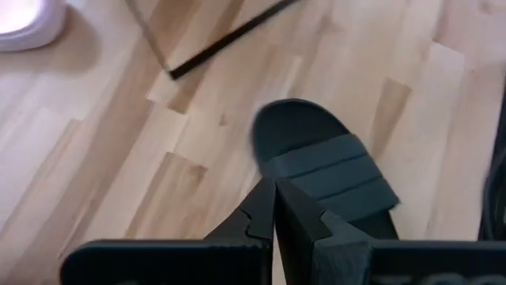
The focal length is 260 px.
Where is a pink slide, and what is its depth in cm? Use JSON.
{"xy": [32, 18], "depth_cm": 24.1}
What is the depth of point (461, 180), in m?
0.26
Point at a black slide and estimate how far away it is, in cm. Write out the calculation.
Pixel: (310, 153)
Edges: (255, 121), (398, 200)
Size in the image = sqrt((398 - 255)^2 + (200 - 121)^2) = 163 px
True size: about 13.4 cm
Depth = focal length * true size / size in the image = 260 * 13.4 / 163 = 21.4 cm
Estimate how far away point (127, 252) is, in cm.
3.4
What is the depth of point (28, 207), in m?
0.23
